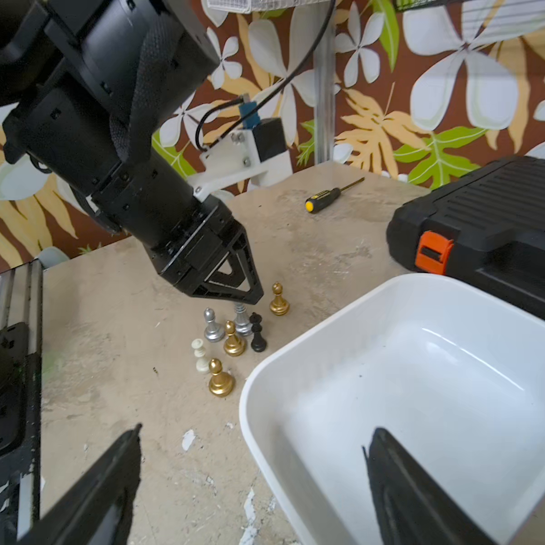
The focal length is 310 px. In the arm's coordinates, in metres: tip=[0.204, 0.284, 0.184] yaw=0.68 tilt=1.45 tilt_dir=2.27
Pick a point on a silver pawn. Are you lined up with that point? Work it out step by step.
Silver pawn: pixel (213, 334)
Going straight down, the gripper lands: below the picture
Offset right in the picture ≈ -0.071 m
Offset up in the picture ≈ 0.222 m
Picture right, in the arm's axes = (cos(yaw), sin(yaw)) = (cos(0.68), sin(0.68)) = (0.778, 0.629)
Picture up, in the arm's axes = (-sin(yaw), cos(yaw)) = (-0.629, 0.778)
Move = offset right · picture right + offset up · picture up = -0.071 · (0.778, 0.629) + 0.222 · (-0.629, 0.778) = (-0.195, 0.128) m
Target = tip + move = (0.204, 0.284) + (-0.195, 0.128) = (0.009, 0.412) m
Distance to move = √((-0.195)² + 0.128²) = 0.233 m
Lined up (within 0.02 m)? 0.233 ≥ 0.02, so no
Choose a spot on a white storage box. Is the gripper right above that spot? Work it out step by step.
White storage box: pixel (431, 362)
Going straight down, the gripper lands: below the picture
Offset right in the picture ≈ 0.156 m
Offset up in the picture ≈ 0.158 m
Picture right, in the arm's axes = (cos(yaw), sin(yaw)) = (cos(0.68), sin(0.68)) = (0.778, 0.629)
Picture up, in the arm's axes = (-sin(yaw), cos(yaw)) = (-0.629, 0.778)
Move = offset right · picture right + offset up · picture up = 0.156 · (0.778, 0.629) + 0.158 · (-0.629, 0.778) = (0.022, 0.221) m
Target = tip + move = (0.204, 0.284) + (0.022, 0.221) = (0.226, 0.505) m
Distance to move = √(0.022² + 0.221²) = 0.222 m
Lined up (within 0.02 m)? 0.222 ≥ 0.02, so no
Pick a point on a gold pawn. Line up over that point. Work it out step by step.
Gold pawn: pixel (222, 381)
Going straight down, the gripper lands: below the picture
Offset right in the picture ≈ -0.054 m
Offset up in the picture ≈ 0.153 m
Picture right, in the arm's axes = (cos(yaw), sin(yaw)) = (cos(0.68), sin(0.68)) = (0.778, 0.629)
Picture up, in the arm's axes = (-sin(yaw), cos(yaw)) = (-0.629, 0.778)
Move = offset right · picture right + offset up · picture up = -0.054 · (0.778, 0.629) + 0.153 · (-0.629, 0.778) = (-0.138, 0.085) m
Target = tip + move = (0.204, 0.284) + (-0.138, 0.085) = (0.066, 0.369) m
Distance to move = √((-0.138)² + 0.085²) = 0.162 m
Lined up already (within 0.02 m)? 0.162 ≥ 0.02, so no
